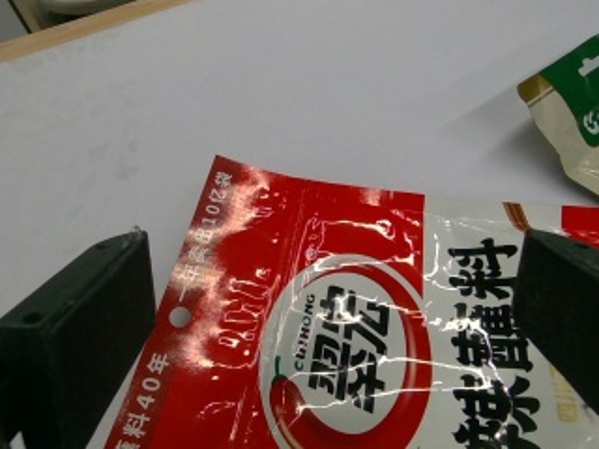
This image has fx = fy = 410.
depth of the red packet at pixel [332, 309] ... 16 cm
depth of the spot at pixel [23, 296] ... 18 cm
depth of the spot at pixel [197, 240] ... 17 cm
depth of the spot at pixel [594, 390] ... 8 cm
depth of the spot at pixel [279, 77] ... 28 cm
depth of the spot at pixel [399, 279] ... 17 cm
